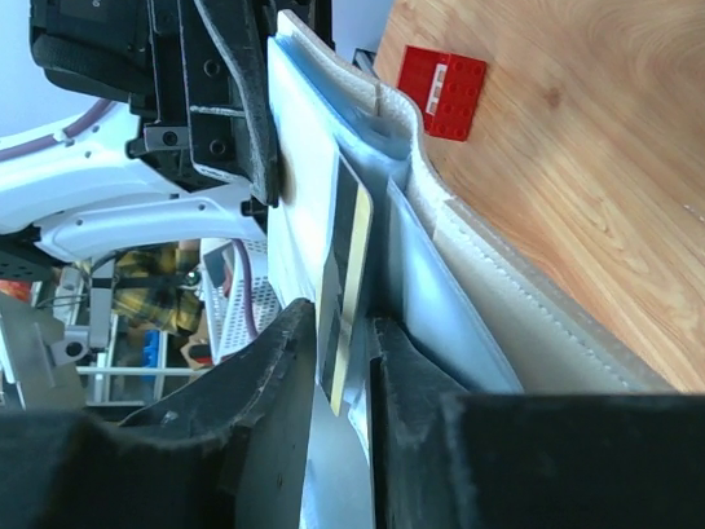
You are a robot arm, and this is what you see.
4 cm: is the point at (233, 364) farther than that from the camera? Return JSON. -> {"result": true}
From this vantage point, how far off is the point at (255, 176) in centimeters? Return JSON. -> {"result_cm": 17.7}
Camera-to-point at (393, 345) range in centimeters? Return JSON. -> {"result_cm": 11.0}
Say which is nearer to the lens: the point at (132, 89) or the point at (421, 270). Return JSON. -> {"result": "point at (421, 270)"}
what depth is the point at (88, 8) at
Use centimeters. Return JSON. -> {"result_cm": 25.7}
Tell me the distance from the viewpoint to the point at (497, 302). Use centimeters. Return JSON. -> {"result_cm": 9.3}
